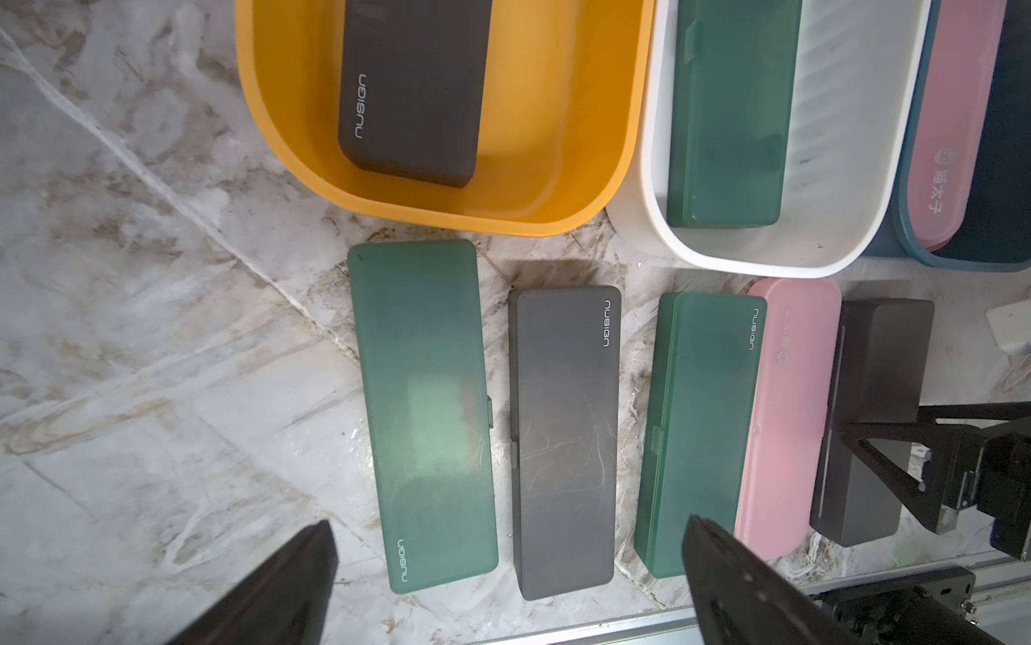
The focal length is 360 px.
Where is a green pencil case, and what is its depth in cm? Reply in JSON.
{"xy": [413, 280], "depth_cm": 19.6}
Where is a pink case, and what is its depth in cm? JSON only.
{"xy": [803, 303], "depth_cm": 26.5}
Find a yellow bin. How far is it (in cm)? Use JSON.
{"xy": [567, 52], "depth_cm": 21.4}
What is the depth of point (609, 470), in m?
0.24
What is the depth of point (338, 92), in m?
0.18
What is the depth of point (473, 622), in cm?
26.3
